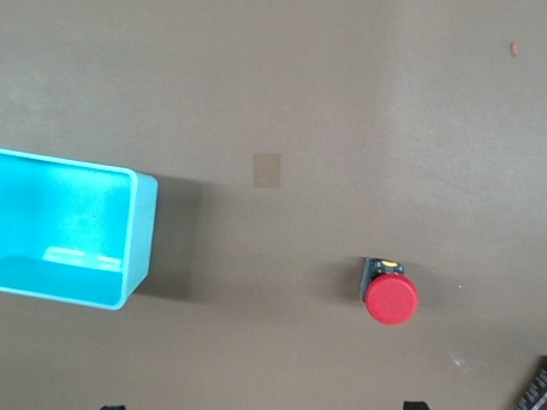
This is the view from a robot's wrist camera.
How far from the spot at <337, 285> is the spot at <268, 302>?
(a) 6.4 cm
(b) 3.6 cm
a
Can you tell how far the spot at <268, 302> is from the camera?
(a) 20.2 cm
(b) 87.6 cm
(c) 42.1 cm
c
How far does the spot at <170, 221> lie from the point of view of this shot?
(a) 73.9 cm
(b) 129.2 cm
(c) 42.2 cm
(d) 24.1 cm
c
Find the depth of the spot at <250, 186>.
(a) 41.4 cm
(b) 76.1 cm
(c) 22.5 cm
(d) 12.2 cm
a
What distance separates the spot at <376, 6> from the camera?
(a) 86.0 cm
(b) 39.2 cm
b
How far does the camera sit from the spot at <337, 285>?
(a) 41.4 cm
(b) 74.5 cm
a
From where this photo was taken, how far away is the spot at <60, 85>?
(a) 42.0 cm
(b) 21.6 cm
(c) 5.7 cm
(d) 11.2 cm
a
Depth estimate for the spot at <184, 71>, please.
(a) 167.3 cm
(b) 338.0 cm
(c) 82.8 cm
(d) 41.0 cm
d
